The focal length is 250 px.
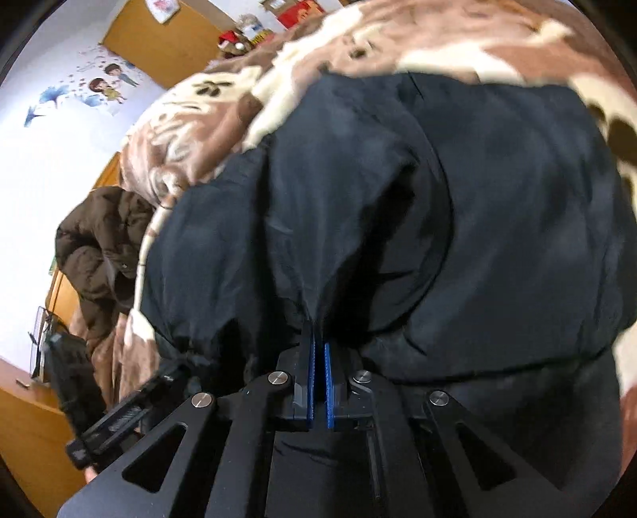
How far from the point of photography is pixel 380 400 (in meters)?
0.067

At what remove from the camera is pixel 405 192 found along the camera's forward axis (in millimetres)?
107

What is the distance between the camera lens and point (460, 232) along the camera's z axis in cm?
10.6

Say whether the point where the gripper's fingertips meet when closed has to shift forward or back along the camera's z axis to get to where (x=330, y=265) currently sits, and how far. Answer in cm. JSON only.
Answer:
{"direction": "back", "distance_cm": 2.6}

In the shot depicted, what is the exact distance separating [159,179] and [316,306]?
631 mm

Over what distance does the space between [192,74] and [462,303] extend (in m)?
2.514

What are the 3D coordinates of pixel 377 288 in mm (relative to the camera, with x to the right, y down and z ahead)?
(29, 10, 116)

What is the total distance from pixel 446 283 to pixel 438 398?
5.9cm

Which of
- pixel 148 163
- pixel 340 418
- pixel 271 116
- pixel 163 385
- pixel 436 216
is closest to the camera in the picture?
pixel 340 418

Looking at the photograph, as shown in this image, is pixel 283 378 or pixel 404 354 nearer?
pixel 283 378

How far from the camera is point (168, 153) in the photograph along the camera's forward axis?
50.0 cm

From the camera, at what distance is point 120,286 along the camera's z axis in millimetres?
479

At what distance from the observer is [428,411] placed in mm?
61

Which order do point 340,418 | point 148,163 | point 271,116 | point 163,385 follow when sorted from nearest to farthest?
point 340,418 → point 163,385 → point 271,116 → point 148,163

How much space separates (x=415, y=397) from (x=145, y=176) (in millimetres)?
773

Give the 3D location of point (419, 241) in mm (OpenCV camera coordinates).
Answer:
(48, -13, 108)

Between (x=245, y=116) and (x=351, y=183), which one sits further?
(x=245, y=116)

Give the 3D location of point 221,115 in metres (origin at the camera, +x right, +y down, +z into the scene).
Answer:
(-0.239, -0.383, 0.496)

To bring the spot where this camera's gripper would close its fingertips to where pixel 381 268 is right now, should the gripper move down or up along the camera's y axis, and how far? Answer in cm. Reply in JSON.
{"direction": "up", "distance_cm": 3.6}

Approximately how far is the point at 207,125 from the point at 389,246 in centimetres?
58.2

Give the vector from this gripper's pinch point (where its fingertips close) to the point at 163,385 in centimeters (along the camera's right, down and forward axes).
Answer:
(-12.1, 5.5, 1.9)

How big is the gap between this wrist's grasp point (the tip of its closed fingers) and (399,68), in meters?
0.345

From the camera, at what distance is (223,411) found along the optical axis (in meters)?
0.066

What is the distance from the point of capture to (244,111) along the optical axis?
0.442 metres

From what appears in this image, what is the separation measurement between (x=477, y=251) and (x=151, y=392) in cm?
22.2

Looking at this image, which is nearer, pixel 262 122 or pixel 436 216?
pixel 436 216

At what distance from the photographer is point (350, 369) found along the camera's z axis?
0.284 feet
